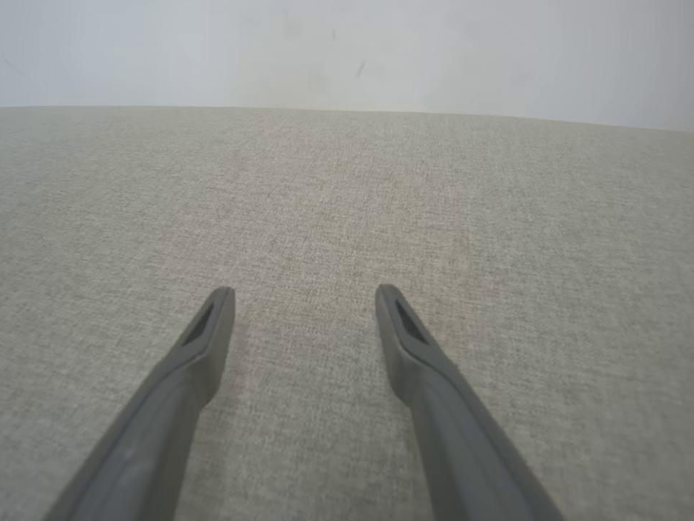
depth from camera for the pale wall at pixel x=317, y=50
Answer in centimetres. 44.3 centimetres.
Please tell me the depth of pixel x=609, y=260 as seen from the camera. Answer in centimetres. 13.7 centimetres.
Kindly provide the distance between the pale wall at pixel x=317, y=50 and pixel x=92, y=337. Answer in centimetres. 43.9 centimetres.
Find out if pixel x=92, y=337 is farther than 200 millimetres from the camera No.
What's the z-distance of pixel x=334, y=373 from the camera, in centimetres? 10.0 centimetres.
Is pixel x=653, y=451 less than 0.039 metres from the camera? No.
